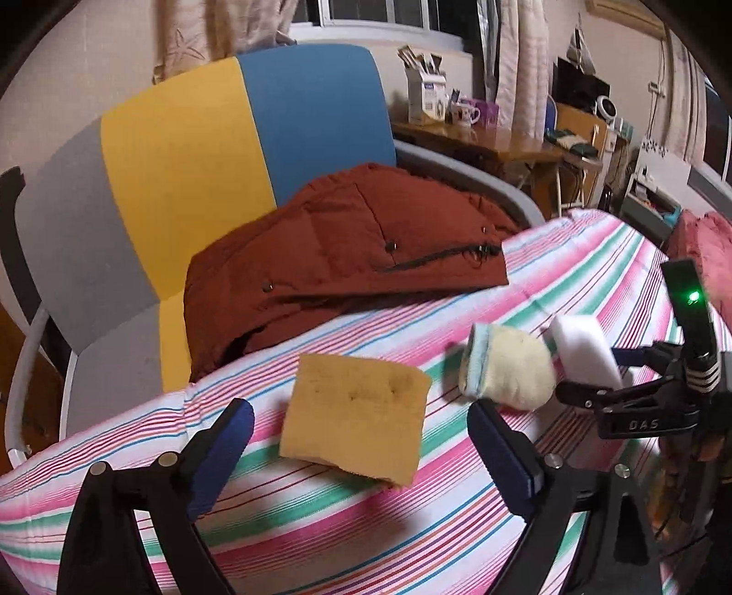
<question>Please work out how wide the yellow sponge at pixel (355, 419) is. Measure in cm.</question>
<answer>6.5</answer>
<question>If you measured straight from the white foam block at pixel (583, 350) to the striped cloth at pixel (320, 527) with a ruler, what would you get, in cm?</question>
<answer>25.7</answer>
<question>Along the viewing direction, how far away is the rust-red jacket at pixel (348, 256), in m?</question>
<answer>0.264</answer>
